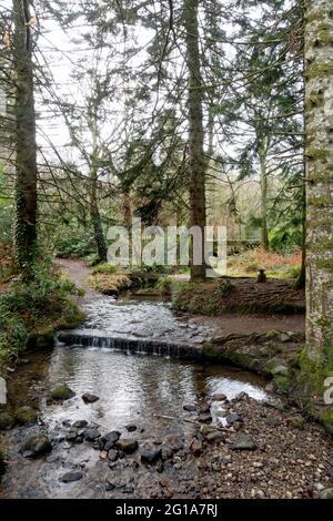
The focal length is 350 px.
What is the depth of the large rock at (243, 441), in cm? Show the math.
Opposite edges: (231, 444), (256, 445)
True size ≈ 24.8 cm
Apparent size = √((256 − 231)² + (445 − 444)²) = 25 px
Distance = focal length × true size ÷ apparent size = 350 × 24.8 ÷ 25 = 347.2 cm
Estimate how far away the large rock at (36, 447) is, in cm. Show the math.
Opposite edges: (20, 447), (52, 447)
True size ≈ 31.9 cm
Apparent size = 52 − 20 = 32 px
Distance = focal length × true size ÷ apparent size = 350 × 31.9 ÷ 32 = 348.9 cm
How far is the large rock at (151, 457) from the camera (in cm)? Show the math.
Opposite edges: (140, 456), (161, 456)
True size ≈ 20.2 cm
Apparent size = 161 − 140 = 21 px
Distance = focal length × true size ÷ apparent size = 350 × 20.2 ÷ 21 = 336.7 cm
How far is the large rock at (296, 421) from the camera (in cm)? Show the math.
Opposite edges: (286, 422), (304, 422)
True size ≈ 19.9 cm
Apparent size = 304 − 286 = 18 px
Distance = focal length × true size ÷ apparent size = 350 × 19.9 ÷ 18 = 386.9 cm
